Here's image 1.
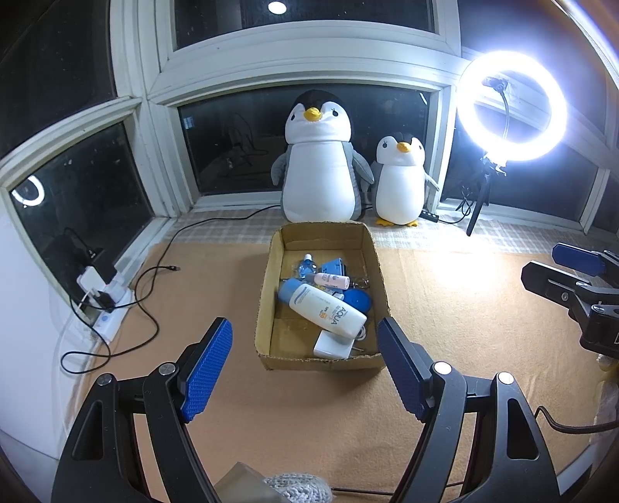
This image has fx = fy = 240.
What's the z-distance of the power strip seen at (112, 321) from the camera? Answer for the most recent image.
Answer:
About 33.4 centimetres.
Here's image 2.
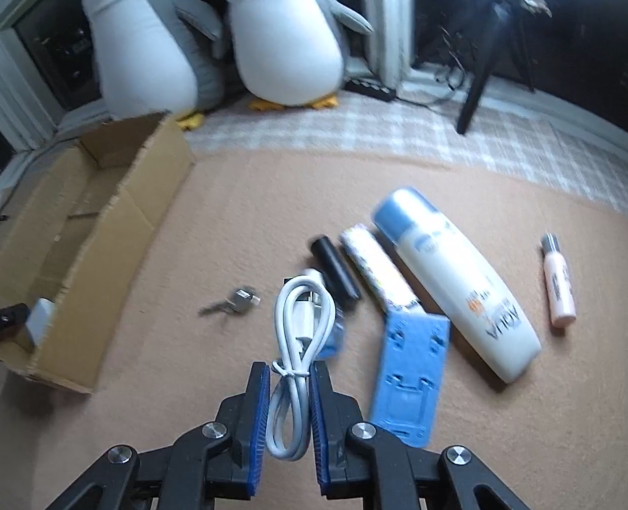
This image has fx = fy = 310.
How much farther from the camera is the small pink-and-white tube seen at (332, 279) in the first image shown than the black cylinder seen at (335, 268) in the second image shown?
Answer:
16.6 centimetres.
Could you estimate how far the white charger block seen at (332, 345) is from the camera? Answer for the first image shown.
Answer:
About 29.7 centimetres.
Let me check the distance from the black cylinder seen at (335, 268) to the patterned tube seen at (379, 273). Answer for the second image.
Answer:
About 3.0 centimetres.
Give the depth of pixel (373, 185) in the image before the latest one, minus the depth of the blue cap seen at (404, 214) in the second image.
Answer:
31.4 centimetres.
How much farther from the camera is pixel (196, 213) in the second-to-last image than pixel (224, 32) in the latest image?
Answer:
36.7 centimetres.
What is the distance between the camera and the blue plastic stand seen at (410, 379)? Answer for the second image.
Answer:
About 15.9 centimetres.
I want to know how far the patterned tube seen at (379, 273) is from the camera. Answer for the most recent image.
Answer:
About 20.0 centimetres.
